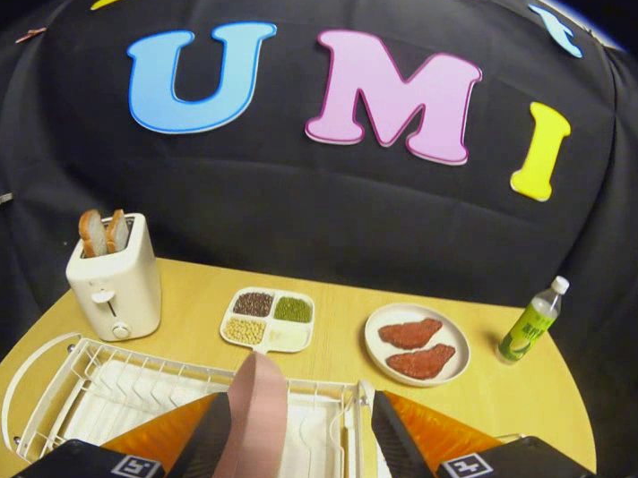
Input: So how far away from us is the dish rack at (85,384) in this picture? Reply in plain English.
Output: Roughly 28.2 cm.
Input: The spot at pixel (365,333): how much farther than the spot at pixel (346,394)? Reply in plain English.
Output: The spot at pixel (365,333) is farther by 10.5 cm.
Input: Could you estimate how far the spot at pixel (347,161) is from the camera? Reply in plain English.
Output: I'd estimate 56.5 cm.
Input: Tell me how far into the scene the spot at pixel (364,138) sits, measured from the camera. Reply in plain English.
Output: Maybe 54.1 cm.
